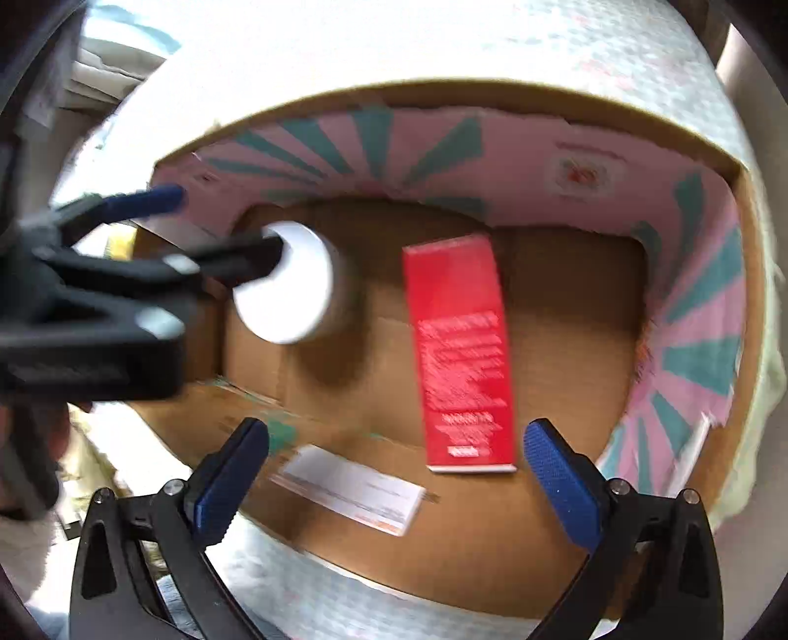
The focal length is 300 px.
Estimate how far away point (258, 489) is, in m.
0.112
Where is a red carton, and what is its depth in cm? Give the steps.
Pixel: (455, 303)
Edges: (417, 362), (508, 351)
Apparent span = sqrt((508 - 417)^2 + (362 - 351)^2) = 92 px
True span ≈ 3.7 cm
Depth = focal length * true span / apparent span = 300 * 3.7 / 92 = 12.1 cm
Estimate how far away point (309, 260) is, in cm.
14.2
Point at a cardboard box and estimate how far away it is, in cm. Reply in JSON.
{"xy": [485, 545], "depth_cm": 9.6}
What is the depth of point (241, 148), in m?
0.118
